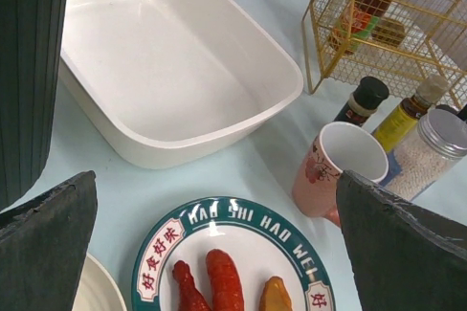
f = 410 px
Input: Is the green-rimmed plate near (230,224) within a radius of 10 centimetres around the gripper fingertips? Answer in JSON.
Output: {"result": false}
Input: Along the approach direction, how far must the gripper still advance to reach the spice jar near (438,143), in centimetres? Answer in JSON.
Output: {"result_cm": 18.4}
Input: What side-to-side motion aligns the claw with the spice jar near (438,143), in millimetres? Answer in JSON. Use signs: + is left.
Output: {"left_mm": -231}
